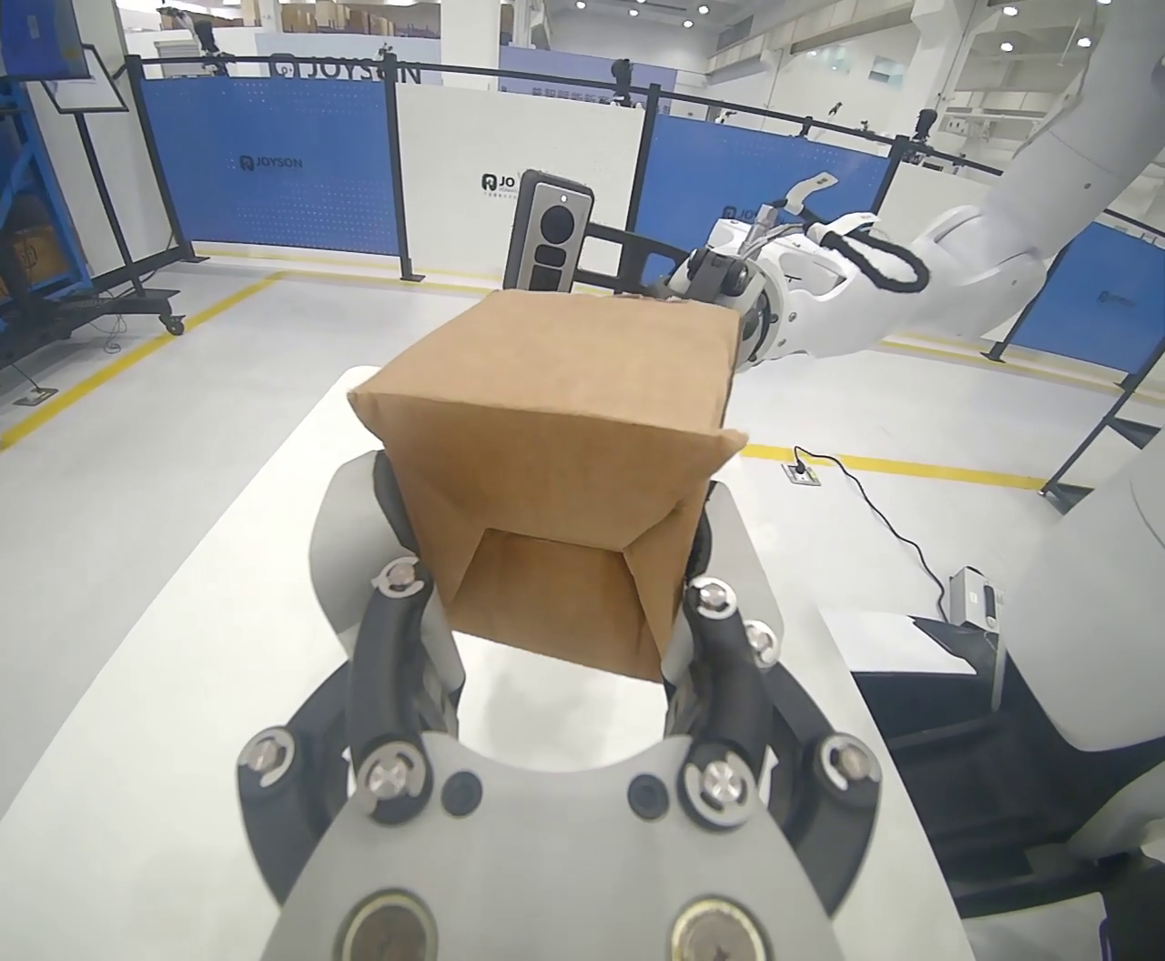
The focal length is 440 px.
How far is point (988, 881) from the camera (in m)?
0.54
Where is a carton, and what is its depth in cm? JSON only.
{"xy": [554, 390], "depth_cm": 8.6}
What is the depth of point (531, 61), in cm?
304.5
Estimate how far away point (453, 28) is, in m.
3.09
